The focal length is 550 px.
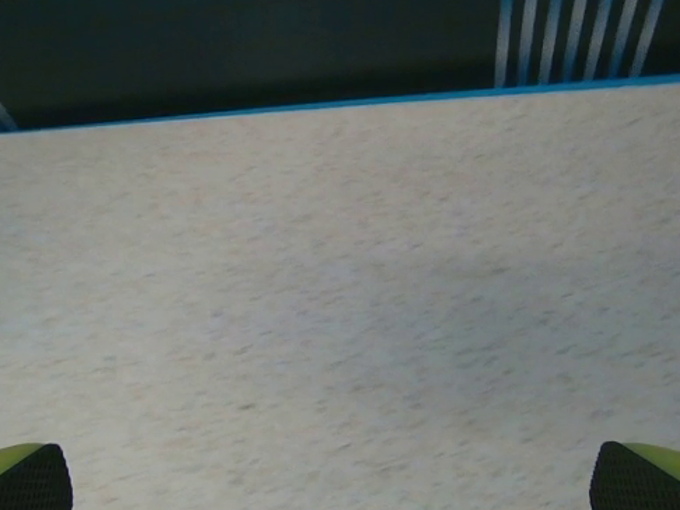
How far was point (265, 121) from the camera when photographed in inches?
19.48

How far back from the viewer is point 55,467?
86 millimetres

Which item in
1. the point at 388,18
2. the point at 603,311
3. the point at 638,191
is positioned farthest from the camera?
the point at 388,18

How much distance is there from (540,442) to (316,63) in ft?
1.19

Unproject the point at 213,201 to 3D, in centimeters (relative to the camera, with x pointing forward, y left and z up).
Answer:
(44.0, 10.2, 4.3)

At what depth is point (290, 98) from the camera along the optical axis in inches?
20.75

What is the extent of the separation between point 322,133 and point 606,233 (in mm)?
235

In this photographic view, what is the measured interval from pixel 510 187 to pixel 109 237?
312mm

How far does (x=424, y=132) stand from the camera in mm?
452

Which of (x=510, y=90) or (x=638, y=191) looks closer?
(x=638, y=191)

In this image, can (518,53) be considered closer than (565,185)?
No

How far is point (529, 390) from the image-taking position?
307 mm

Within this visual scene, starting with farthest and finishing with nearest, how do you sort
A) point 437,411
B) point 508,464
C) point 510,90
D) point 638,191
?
point 510,90 → point 638,191 → point 437,411 → point 508,464

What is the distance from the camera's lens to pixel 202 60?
0.50m

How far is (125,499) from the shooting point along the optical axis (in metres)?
0.30

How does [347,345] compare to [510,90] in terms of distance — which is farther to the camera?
[510,90]

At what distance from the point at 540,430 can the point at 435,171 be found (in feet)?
0.68

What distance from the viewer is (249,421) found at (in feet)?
1.05

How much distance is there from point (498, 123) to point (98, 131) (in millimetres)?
373

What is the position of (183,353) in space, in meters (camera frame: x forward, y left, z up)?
(0.356, 0.103, -0.065)

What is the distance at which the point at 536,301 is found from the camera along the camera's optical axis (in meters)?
0.34

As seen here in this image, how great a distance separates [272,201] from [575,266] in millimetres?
223

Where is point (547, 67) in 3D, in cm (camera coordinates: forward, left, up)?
(48.0, -17.9, 16.1)
